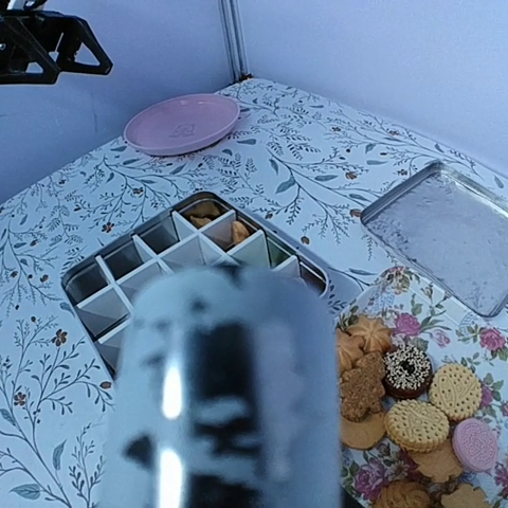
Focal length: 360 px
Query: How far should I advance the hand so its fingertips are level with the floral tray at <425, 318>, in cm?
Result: approx. 16.9 cm
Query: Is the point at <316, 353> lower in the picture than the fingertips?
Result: no
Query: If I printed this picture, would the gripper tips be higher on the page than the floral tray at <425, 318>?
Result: no
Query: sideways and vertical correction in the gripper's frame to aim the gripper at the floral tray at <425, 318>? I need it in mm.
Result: 186 mm right, 88 mm down
